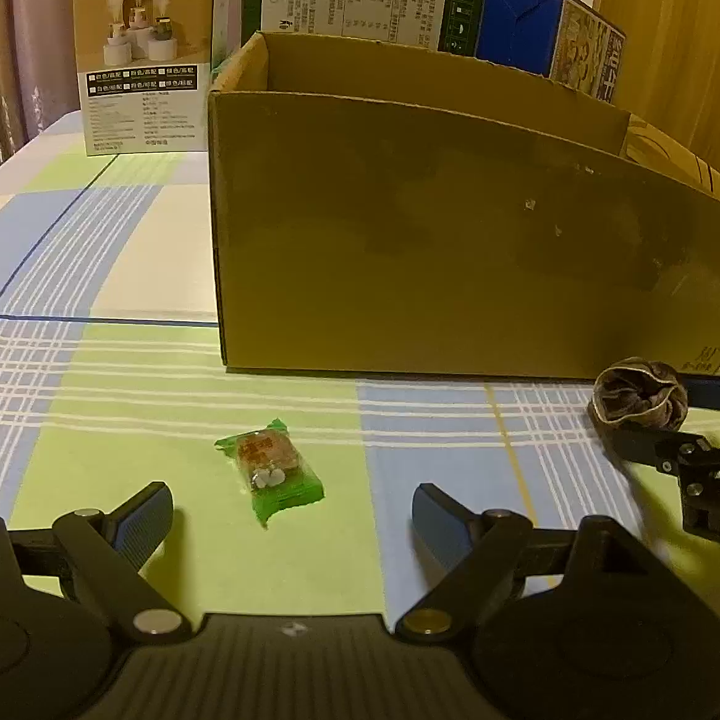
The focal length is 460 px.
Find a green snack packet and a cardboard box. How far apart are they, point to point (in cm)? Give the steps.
Green snack packet: at (280, 480), depth ≈ 16.8 cm
Cardboard box: at (414, 209), depth ≈ 15.3 cm
Offset in the image plane ≈ 10.9 cm
Depth offset = 16.8 − 15.3 = 1.5 cm
Straight-line distance = √(offset in the image plane² + depth offset²) = √(10.9² + 1.5²) = 11.0 cm
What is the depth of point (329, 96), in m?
0.124
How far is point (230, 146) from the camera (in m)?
0.137
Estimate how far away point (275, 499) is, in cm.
16.8
